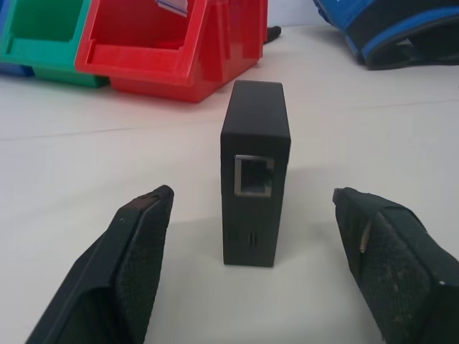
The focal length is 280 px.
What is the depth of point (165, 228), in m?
0.098
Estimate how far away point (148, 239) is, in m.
0.076
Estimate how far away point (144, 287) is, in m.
0.071
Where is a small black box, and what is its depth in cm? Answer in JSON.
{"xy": [255, 140], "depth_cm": 7.9}
